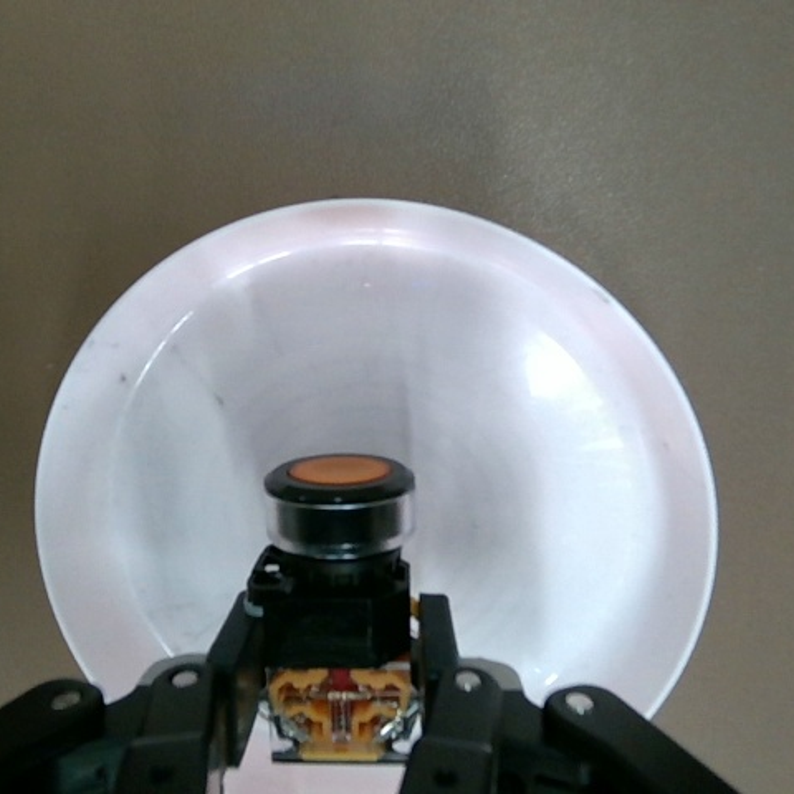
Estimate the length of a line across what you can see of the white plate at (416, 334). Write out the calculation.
True span ≈ 17.9 cm
Edges: (43, 444), (709, 462)
Span in pixels = sqrt((709 - 43)^2 + (462 - 444)^2) = 666 px
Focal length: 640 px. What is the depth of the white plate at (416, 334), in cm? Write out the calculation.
Distance = focal length * true span / span in pixels = 640 * 17.9 / 666 = 17.2 cm
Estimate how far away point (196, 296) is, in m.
0.17
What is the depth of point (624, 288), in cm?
17.1
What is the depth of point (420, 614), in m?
0.14
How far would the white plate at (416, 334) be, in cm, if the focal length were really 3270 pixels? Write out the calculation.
Distance = focal length * true span / span in pixels = 3270 * 17.9 / 666 = 87.9 cm
